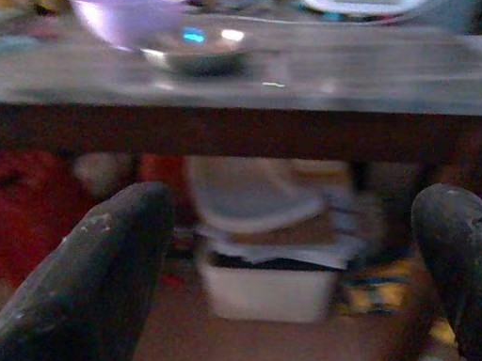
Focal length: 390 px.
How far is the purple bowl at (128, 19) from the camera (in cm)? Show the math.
Physical size ≈ 12.2 cm
Endpoints: (79, 19), (181, 19)
Size in pixels = 181 - 79 = 102 px
Distance from the camera = focal length * physical size / size in pixels = 390 * 12.2 / 102 = 46.6 cm
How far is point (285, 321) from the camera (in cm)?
96.7
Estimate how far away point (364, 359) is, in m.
0.900
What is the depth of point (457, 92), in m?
0.445
